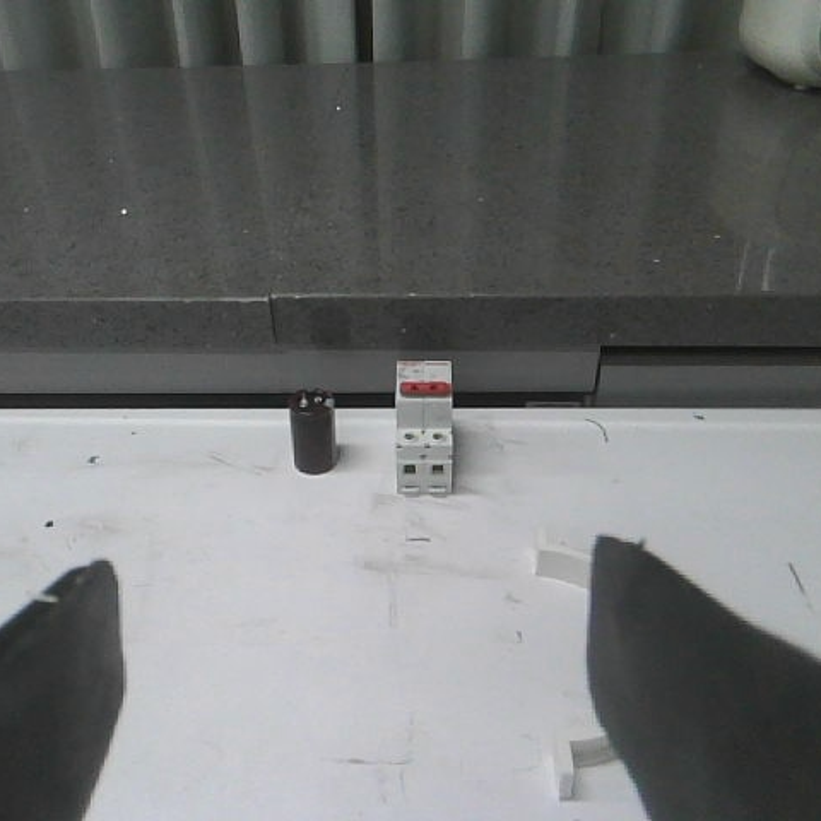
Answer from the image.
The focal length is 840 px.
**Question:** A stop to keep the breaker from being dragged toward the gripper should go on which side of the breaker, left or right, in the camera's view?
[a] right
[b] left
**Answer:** [b]

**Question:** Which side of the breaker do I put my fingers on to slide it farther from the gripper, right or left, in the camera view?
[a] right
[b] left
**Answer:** [b]

